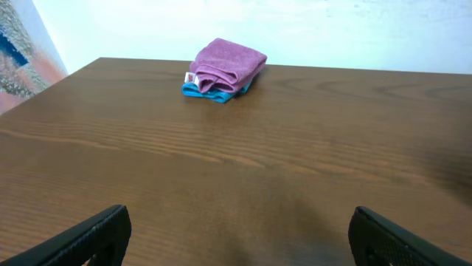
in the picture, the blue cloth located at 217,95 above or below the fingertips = above
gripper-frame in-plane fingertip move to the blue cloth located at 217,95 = left 4.0 centimetres / down 6.6 centimetres
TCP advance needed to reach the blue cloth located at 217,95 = 37.7 centimetres
